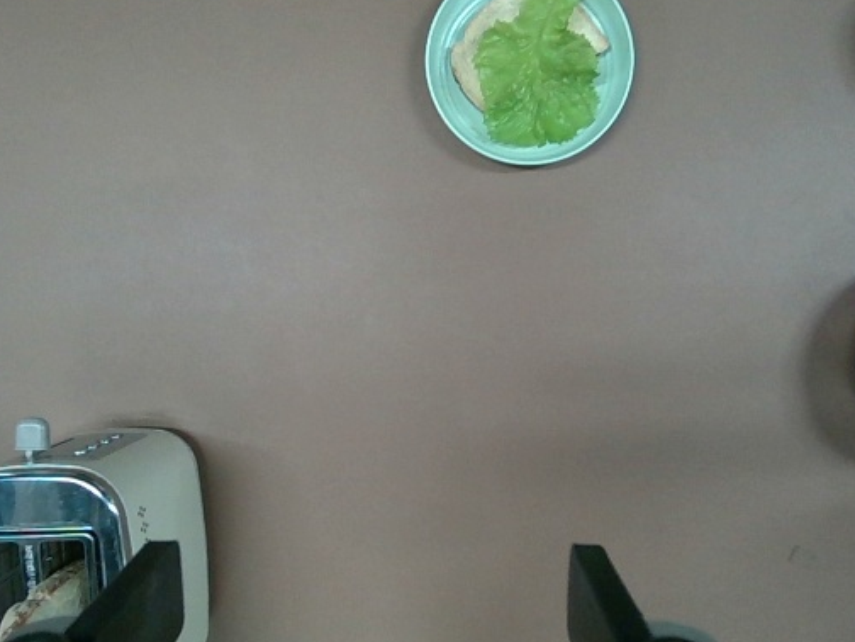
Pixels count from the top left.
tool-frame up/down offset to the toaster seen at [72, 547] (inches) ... 5.3 down
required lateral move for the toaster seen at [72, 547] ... left
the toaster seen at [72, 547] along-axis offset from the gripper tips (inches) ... 13.4
